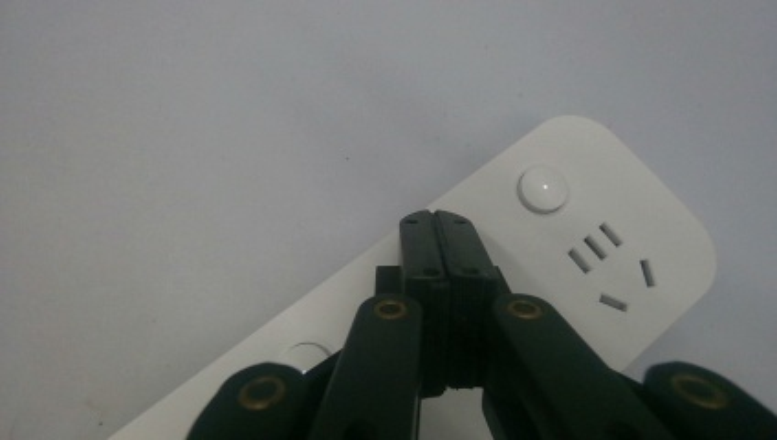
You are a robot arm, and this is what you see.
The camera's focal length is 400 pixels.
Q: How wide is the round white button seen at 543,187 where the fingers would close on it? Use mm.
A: I'd say 15 millimetres.
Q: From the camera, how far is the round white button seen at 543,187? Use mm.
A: Somewhere near 111 millimetres.
